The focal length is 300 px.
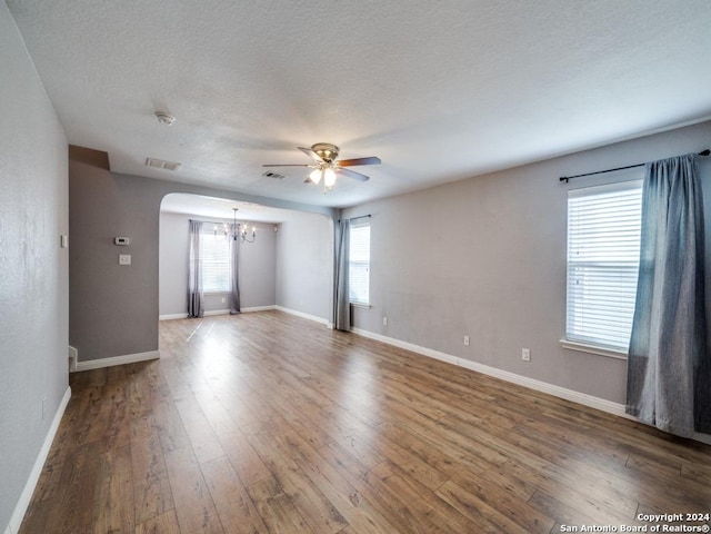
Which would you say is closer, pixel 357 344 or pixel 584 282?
pixel 584 282

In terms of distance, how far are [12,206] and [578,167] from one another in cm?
445

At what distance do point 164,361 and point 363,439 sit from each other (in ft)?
11.0

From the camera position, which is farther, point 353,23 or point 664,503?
point 664,503

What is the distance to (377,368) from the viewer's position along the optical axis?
4.00m

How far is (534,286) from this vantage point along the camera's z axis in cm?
342

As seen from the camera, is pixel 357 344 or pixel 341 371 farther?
pixel 357 344

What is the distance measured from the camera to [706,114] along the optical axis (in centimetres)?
234

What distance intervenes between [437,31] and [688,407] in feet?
10.8

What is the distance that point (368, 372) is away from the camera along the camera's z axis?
3875 mm

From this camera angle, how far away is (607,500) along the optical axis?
5.90 ft

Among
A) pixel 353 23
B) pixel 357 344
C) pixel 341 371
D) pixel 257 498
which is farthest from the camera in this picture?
pixel 357 344

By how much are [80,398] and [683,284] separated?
5658 mm

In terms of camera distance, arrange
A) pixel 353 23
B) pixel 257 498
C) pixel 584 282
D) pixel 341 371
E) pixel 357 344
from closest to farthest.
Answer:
pixel 353 23
pixel 257 498
pixel 584 282
pixel 341 371
pixel 357 344

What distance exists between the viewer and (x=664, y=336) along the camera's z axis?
246 cm

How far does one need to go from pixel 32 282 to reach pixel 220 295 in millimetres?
6492

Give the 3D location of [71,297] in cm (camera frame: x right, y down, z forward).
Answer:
(-357, 38, 372)

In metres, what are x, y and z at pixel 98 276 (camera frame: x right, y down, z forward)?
(-3.40, 0.12, 3.91)

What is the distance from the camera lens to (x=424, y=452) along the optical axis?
2232mm

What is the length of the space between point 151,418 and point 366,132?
10.6 feet

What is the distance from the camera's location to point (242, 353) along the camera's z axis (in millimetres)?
4637

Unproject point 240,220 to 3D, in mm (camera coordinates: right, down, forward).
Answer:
(-3189, -1279, 8211)

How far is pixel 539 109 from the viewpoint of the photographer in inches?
89.7
